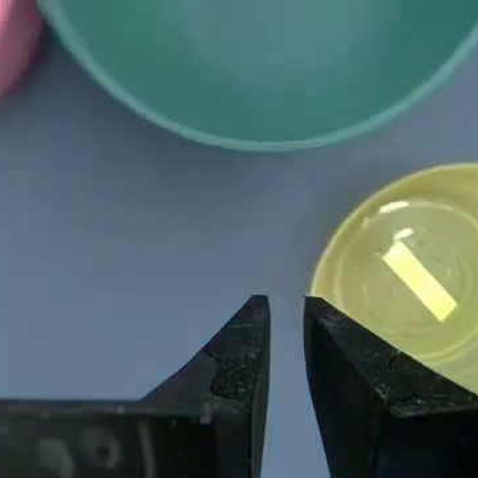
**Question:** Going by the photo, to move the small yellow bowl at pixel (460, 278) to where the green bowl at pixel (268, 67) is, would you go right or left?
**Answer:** left

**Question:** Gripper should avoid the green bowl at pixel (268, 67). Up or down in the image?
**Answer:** down

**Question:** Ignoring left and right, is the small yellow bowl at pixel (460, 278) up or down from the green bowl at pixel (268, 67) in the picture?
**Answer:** down

